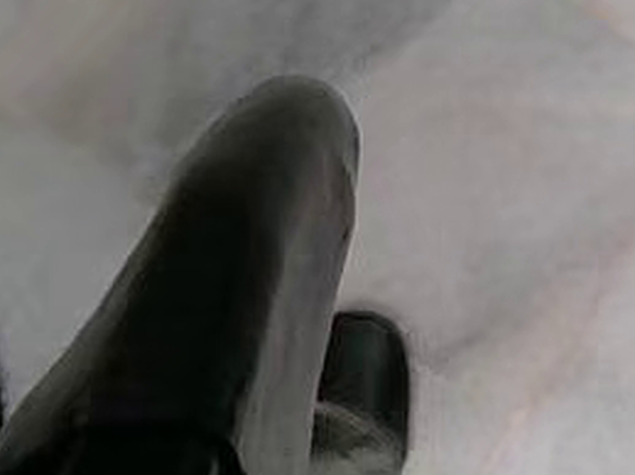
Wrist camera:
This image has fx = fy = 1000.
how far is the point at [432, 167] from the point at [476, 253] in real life 2.5 in
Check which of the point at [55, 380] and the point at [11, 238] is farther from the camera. the point at [11, 238]
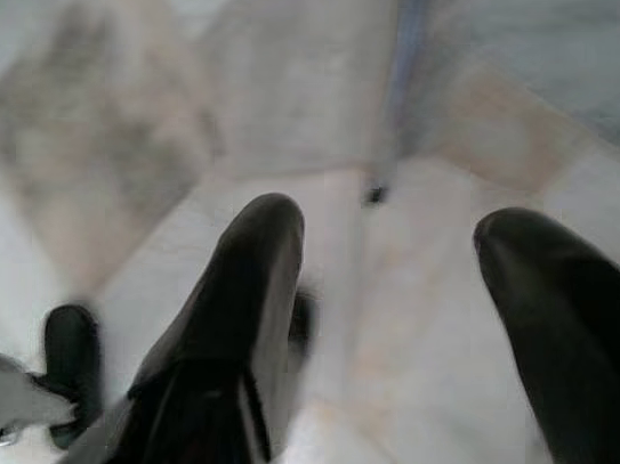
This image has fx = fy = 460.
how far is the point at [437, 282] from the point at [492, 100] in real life 10.2 in
